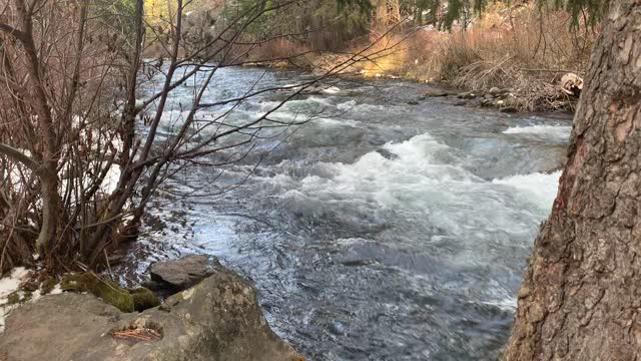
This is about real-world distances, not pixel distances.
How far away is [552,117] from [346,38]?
9.12 meters

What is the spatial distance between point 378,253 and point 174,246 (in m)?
1.85

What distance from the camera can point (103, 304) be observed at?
2896 millimetres

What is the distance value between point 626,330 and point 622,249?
0.77 feet

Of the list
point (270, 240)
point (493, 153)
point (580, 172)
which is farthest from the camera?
point (493, 153)

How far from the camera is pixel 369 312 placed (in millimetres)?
3863

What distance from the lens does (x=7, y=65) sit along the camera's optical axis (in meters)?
3.00

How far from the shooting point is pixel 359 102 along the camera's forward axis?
1133 cm

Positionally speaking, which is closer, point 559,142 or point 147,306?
point 147,306

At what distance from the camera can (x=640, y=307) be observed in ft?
4.98

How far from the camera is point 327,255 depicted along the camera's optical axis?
477cm

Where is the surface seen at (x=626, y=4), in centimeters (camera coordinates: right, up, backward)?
(88, 51, -154)

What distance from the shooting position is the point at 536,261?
184cm

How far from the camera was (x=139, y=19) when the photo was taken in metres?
3.19

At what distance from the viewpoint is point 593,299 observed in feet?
5.37

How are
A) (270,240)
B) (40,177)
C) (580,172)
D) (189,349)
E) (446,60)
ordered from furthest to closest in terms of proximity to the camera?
1. (446,60)
2. (270,240)
3. (40,177)
4. (189,349)
5. (580,172)

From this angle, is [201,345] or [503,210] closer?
[201,345]

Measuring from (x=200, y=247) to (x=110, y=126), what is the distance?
65.1 inches

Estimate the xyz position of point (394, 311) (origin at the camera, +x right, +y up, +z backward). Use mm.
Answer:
(537, -954, -3893)

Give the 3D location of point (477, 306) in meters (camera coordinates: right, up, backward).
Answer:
(1.16, -0.93, -3.96)

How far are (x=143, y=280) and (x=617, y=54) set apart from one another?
143 inches

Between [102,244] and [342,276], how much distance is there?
1.86 m

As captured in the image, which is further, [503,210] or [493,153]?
[493,153]
